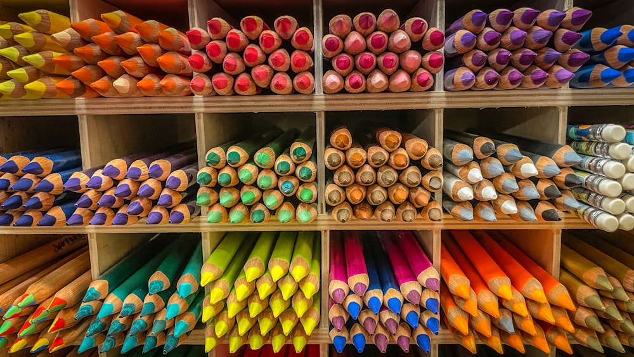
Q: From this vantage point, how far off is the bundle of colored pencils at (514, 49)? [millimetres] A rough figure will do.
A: 135 mm or so.
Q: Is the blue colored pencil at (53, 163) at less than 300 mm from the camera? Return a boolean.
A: true
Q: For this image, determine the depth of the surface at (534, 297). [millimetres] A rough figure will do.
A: 143 mm from the camera.
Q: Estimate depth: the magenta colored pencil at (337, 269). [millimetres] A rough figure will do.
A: Roughly 155 mm.
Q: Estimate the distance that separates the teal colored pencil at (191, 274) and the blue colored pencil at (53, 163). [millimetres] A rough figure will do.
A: Straight line: 64 mm.
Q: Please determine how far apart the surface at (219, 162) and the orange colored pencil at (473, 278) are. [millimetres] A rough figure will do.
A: It comes to 101 mm.
